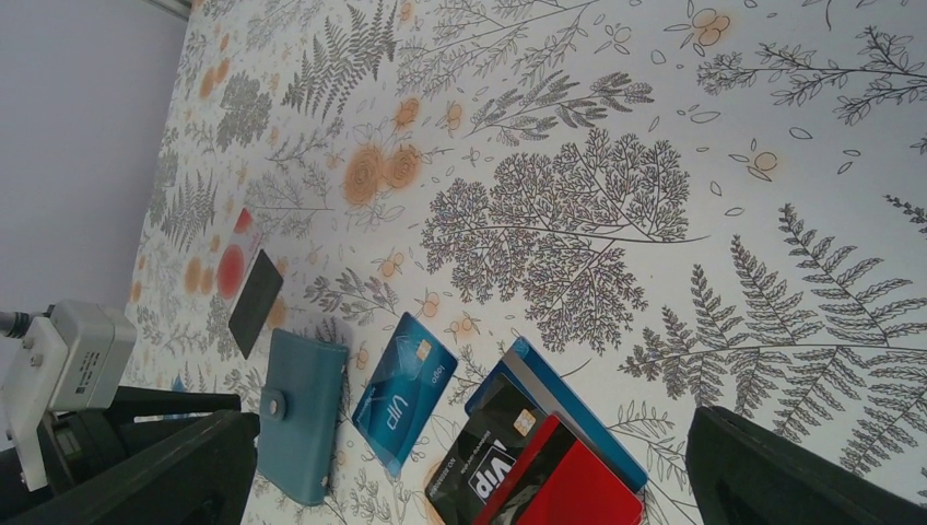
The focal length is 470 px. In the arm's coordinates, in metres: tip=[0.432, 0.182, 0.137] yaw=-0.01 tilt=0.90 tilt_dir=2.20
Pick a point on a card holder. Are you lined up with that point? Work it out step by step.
Card holder: pixel (301, 393)
Where the gripper would land if it went straight down: (666, 405)
Offset right in the image ≈ -0.233 m
Offset up in the image ≈ 0.002 m
Image right, in the arm's axes = (cos(yaw), sin(yaw)) = (cos(-0.01), sin(-0.01)) = (1.000, -0.010)
Image up, in the arm's axes = (-sin(yaw), cos(yaw)) = (0.010, 1.000)
Move = offset right × image right + offset up × image up = -0.233 × (1.000, -0.010) + 0.002 × (0.010, 1.000) = (-0.233, 0.004) m
Target = tip + move = (0.432, 0.182) + (-0.233, 0.004) = (0.199, 0.186) m
Distance to move = √((-0.233)² + 0.004²) = 0.233 m
Lined up (within 0.02 m)? 0.233 ≥ 0.02, so no
